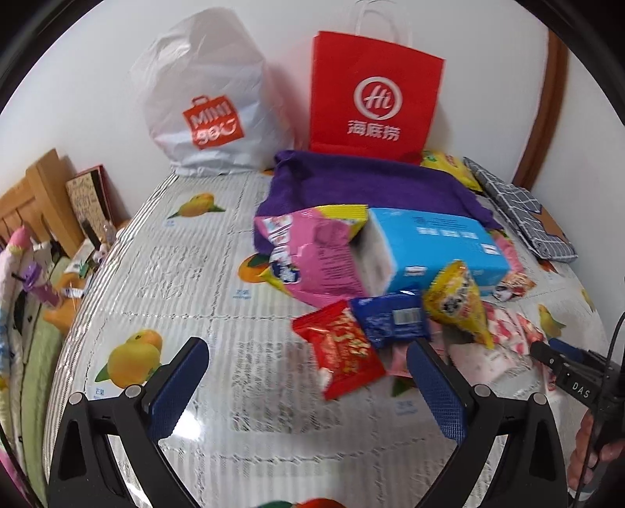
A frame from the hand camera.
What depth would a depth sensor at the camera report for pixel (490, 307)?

Approximately 0.195 meters.

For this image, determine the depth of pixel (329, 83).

Approximately 0.310 meters.

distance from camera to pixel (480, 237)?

Approximately 0.211 meters.

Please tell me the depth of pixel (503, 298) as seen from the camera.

Approximately 0.222 meters.

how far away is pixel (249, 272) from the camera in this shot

Approximately 0.237 meters.

